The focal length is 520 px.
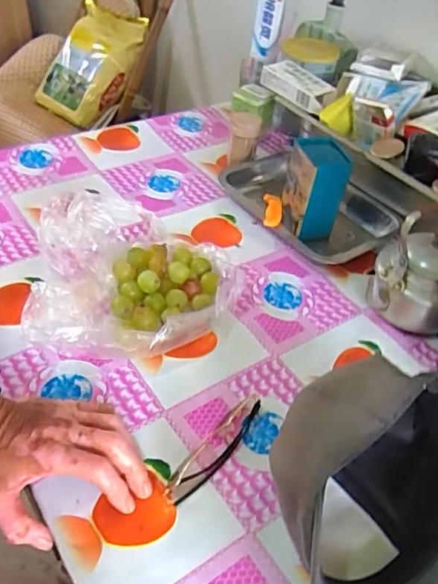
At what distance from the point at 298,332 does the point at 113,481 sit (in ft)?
0.97

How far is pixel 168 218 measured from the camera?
2.581ft

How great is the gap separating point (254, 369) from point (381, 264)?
0.689ft

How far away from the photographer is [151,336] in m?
0.54

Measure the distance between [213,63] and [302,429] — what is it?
1.62m

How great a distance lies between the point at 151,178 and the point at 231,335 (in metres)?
0.35

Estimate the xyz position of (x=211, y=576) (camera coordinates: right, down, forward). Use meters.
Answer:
(-0.006, 0.238, 0.420)

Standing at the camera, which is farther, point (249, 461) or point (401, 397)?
point (249, 461)

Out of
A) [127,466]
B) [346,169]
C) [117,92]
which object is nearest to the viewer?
[127,466]

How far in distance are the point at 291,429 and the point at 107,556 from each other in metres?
0.19

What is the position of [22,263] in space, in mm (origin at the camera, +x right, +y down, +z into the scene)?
(-251, -35, 670)

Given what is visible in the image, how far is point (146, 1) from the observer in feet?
5.39

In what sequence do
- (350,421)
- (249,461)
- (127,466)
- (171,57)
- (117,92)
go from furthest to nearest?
(171,57)
(117,92)
(249,461)
(127,466)
(350,421)

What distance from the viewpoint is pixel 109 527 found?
44.2cm

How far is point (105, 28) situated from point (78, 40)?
3.57 inches

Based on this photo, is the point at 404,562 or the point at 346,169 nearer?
the point at 404,562

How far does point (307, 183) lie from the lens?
0.71 meters

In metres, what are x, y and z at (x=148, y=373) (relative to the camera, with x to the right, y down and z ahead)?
(-0.078, 0.091, 0.569)

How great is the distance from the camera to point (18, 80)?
5.858 ft

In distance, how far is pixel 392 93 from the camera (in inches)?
35.93

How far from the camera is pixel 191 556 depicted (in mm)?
431

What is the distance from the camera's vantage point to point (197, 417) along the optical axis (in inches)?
21.03

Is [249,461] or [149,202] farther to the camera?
[149,202]
